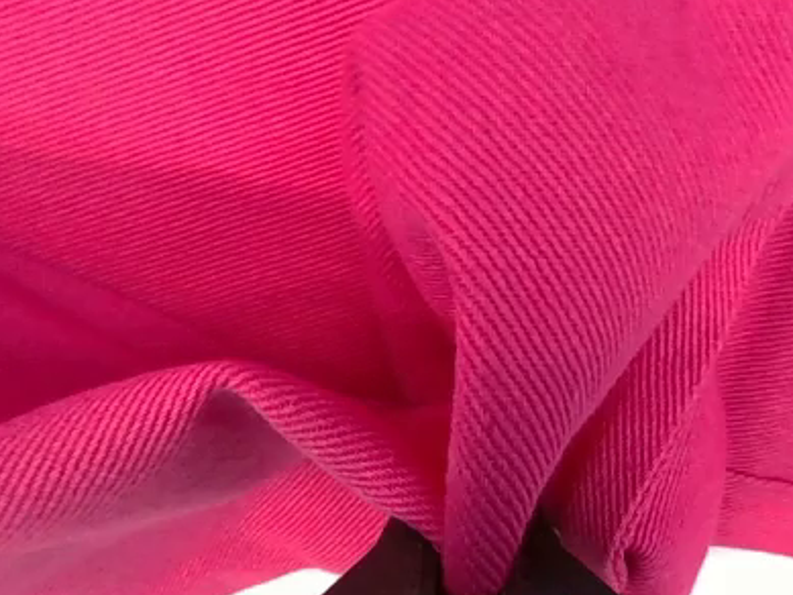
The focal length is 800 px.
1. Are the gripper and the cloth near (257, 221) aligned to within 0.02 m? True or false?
false
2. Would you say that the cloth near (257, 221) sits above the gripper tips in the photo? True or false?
true
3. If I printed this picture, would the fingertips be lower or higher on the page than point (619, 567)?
higher
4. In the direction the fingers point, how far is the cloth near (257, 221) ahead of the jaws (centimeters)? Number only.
4.4
